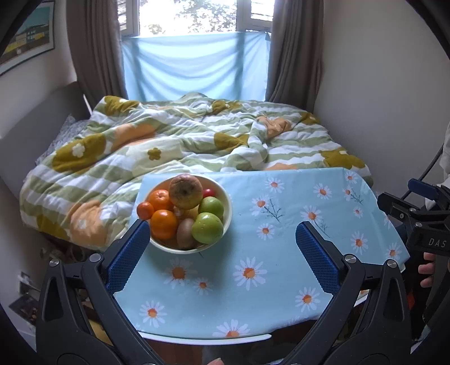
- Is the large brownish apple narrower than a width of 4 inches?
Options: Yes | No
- Yes
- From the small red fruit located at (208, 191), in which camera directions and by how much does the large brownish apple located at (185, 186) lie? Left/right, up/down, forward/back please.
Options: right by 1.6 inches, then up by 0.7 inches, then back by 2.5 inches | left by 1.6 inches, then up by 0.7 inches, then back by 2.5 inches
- left by 1.6 inches, then up by 0.7 inches, then back by 2.5 inches
